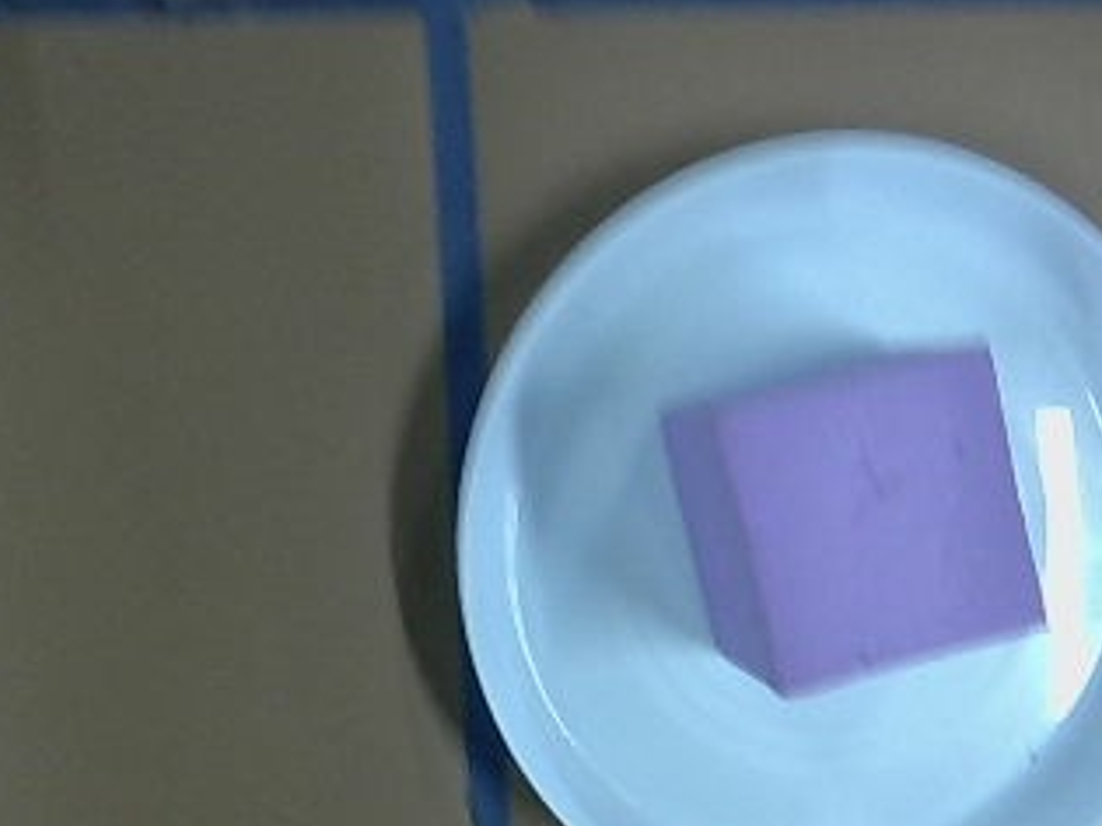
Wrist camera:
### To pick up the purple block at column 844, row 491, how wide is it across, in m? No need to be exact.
0.07 m.

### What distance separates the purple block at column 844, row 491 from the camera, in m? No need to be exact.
0.33 m.

